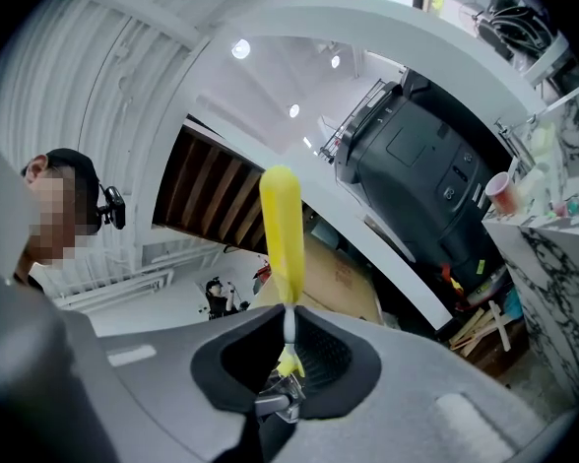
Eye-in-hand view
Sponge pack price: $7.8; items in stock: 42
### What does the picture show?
A tilted wide-angle view of a white-walled room, with a yellow-ended tool in front of the gripper, a person in a dark cap on the left, and a cluttered marble-patterned counter on the right.

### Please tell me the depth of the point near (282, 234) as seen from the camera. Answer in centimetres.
Somewhere near 10 centimeters.

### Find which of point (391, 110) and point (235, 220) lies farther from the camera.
Farther: point (235, 220)

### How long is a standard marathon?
About 42.2 kilometres

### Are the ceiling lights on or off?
They are on.

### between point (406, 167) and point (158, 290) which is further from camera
Looks like point (158, 290).

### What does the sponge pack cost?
The sponge pack costs $7.8.

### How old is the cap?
I can't tell the cap's age from the photo.

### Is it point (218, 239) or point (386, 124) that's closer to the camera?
The closer one is point (386, 124).

